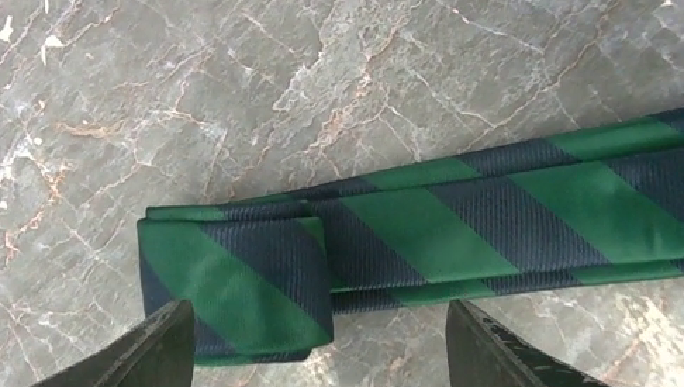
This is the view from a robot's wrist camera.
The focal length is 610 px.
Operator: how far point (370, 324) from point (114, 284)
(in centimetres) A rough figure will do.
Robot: approx 10 cm
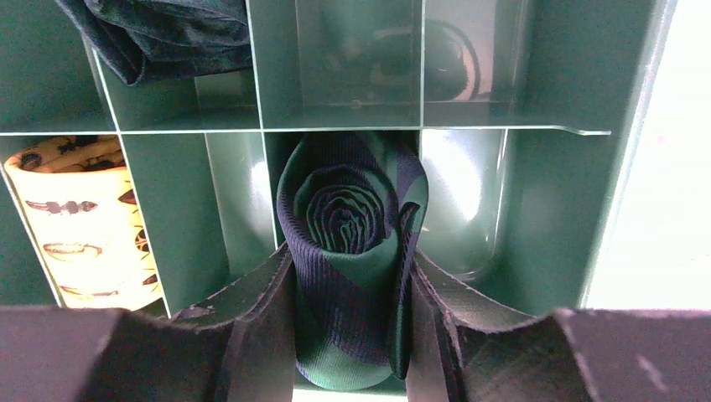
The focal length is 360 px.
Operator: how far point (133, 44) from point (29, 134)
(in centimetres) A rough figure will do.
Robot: approx 6 cm
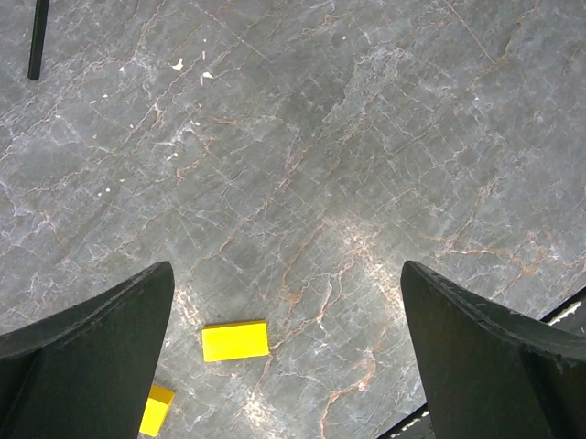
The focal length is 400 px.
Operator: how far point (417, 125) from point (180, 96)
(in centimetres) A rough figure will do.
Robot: approx 20 cm
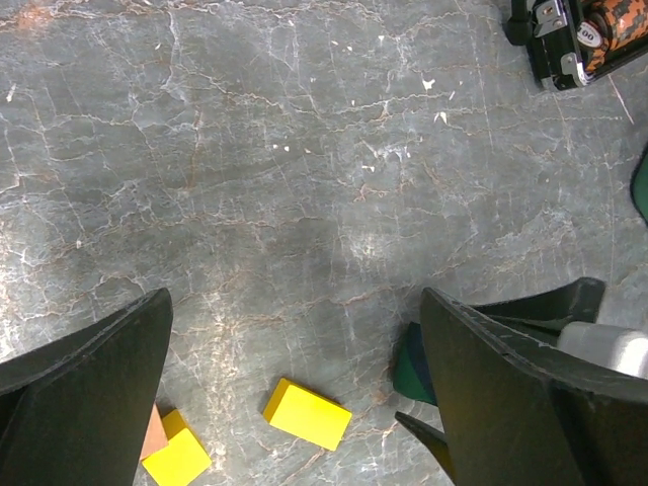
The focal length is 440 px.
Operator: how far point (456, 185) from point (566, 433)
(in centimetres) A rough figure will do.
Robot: approx 27 cm
